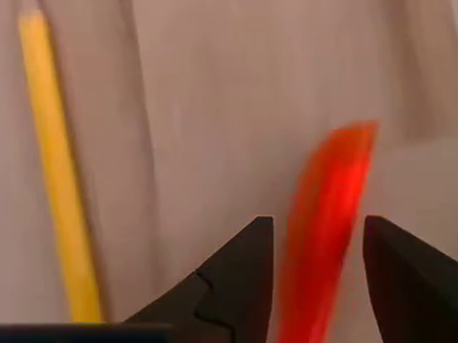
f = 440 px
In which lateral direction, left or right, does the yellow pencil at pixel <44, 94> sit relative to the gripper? Hmm, left.
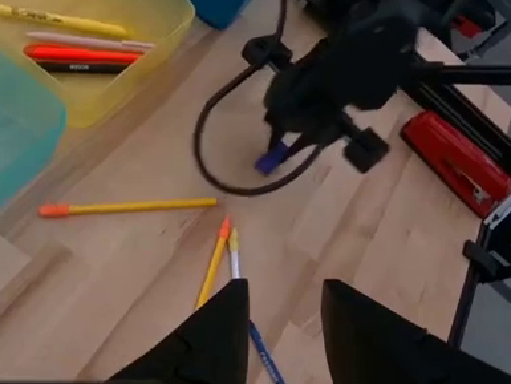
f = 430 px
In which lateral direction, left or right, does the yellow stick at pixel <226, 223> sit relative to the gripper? Hmm, left.
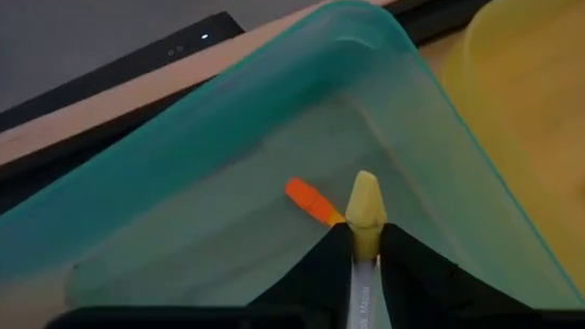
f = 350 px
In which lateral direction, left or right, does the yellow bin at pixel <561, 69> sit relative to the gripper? Hmm, right.
